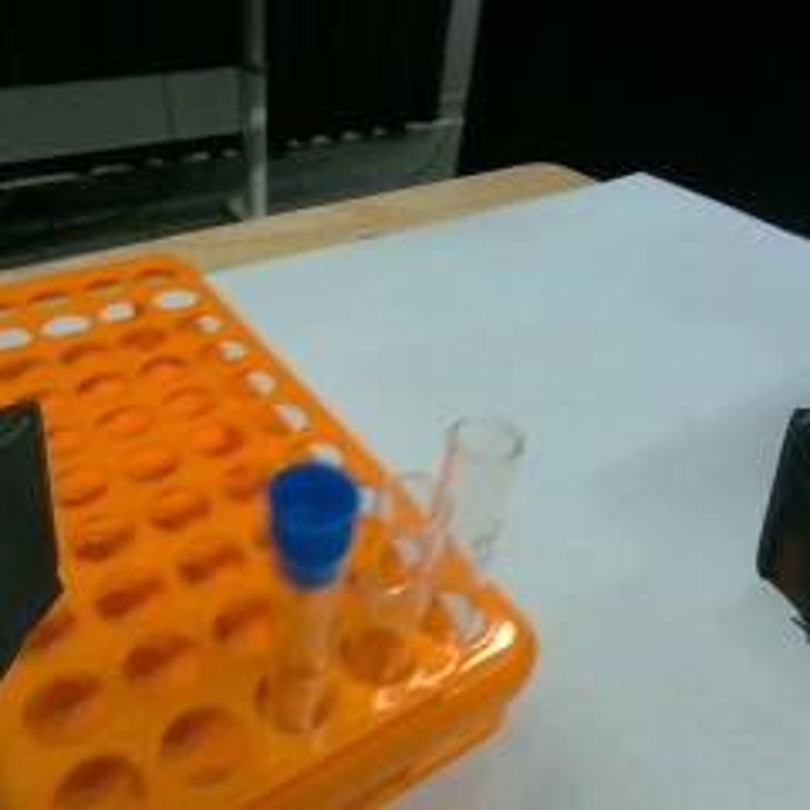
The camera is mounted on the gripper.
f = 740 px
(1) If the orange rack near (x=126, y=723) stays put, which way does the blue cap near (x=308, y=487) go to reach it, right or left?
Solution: left
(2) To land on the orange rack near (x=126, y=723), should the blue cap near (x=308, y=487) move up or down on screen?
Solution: down
